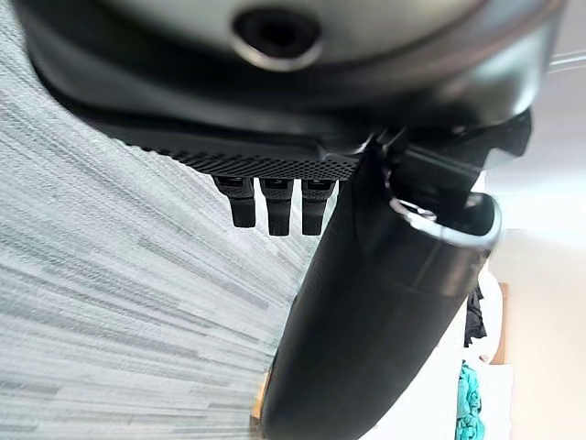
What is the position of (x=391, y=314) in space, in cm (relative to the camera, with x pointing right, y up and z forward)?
(2.0, -1.9, 6.4)

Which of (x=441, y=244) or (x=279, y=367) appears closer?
(x=441, y=244)

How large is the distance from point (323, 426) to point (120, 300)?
2.423ft

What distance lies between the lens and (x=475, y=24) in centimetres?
3.8

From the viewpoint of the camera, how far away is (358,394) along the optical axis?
0.074 metres

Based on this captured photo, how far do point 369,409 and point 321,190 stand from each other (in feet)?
0.325

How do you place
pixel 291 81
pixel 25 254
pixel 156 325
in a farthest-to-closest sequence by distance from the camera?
pixel 156 325 > pixel 25 254 > pixel 291 81

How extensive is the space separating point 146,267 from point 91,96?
736 mm

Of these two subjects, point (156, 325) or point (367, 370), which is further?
point (156, 325)

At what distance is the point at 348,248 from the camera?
65 millimetres

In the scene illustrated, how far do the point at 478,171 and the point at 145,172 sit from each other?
714mm

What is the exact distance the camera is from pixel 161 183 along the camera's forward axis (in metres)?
0.666

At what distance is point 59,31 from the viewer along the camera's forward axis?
4.1 cm

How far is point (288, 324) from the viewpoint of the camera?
3.32 inches

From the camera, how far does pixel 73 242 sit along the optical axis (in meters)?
0.562

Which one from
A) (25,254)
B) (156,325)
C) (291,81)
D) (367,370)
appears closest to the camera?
(291,81)

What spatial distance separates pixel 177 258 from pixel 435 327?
0.771 metres

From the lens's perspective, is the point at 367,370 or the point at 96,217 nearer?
the point at 367,370

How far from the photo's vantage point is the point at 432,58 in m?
0.043

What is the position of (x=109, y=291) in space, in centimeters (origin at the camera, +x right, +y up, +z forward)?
(-45.1, -13.8, 63.7)

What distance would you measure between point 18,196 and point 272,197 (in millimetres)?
576

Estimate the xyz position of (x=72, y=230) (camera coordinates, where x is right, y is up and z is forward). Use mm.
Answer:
(-467, 0, 555)

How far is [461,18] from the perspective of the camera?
0.124ft
